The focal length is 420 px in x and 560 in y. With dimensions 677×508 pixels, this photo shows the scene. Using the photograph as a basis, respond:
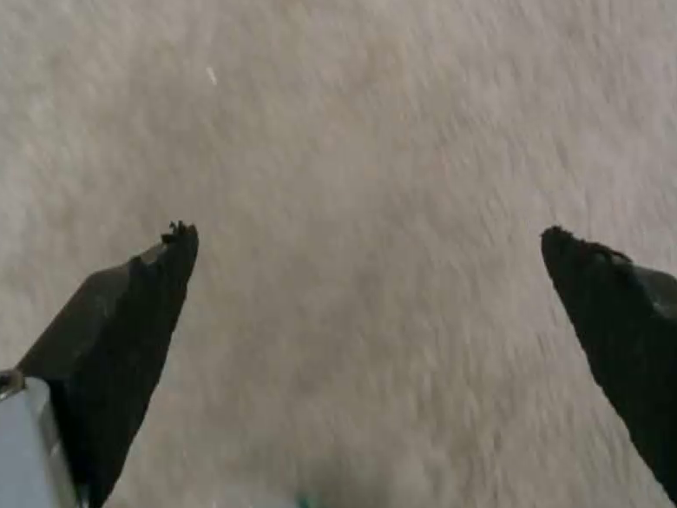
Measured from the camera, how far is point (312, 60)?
21.1cm

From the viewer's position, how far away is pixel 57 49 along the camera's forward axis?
20.2cm

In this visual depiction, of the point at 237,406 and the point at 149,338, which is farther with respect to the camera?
the point at 237,406

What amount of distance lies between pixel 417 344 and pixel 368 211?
0.053 meters

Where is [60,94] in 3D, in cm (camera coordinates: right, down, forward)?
(-13.4, -5.8, 20.0)

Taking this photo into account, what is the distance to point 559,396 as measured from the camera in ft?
0.676

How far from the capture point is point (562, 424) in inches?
8.08

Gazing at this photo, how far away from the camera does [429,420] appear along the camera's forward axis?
20.1 cm

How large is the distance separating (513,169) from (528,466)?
0.357 ft

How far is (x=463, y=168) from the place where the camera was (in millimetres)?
212

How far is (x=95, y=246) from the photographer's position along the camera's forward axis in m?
0.196

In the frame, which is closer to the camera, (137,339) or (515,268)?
(137,339)

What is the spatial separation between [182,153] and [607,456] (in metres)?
0.233

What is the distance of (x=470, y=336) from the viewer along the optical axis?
0.205 meters

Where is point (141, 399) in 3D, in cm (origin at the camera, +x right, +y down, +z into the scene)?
(-4.2, 2.3, 9.1)

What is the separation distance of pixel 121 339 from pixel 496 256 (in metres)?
0.175

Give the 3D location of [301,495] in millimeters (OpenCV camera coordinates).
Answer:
(-17, 83, 194)

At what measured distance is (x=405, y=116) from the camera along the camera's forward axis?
212 mm

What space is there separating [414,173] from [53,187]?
0.566 ft

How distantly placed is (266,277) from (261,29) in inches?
3.68

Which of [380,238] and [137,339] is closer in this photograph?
[137,339]
